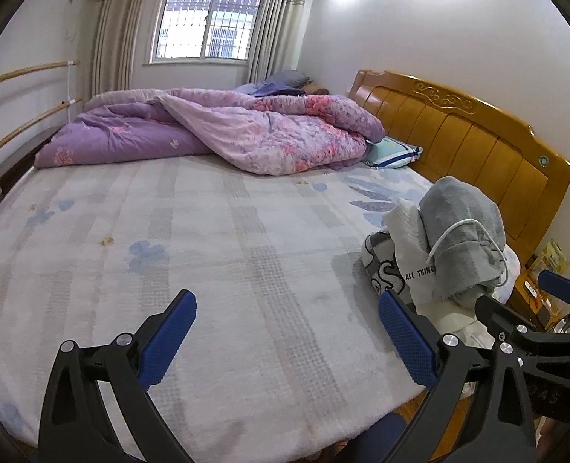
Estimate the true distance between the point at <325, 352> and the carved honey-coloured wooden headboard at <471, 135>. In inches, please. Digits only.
49.5
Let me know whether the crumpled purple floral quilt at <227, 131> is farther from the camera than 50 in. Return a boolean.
false
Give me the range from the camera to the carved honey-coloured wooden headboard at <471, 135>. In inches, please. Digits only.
32.8
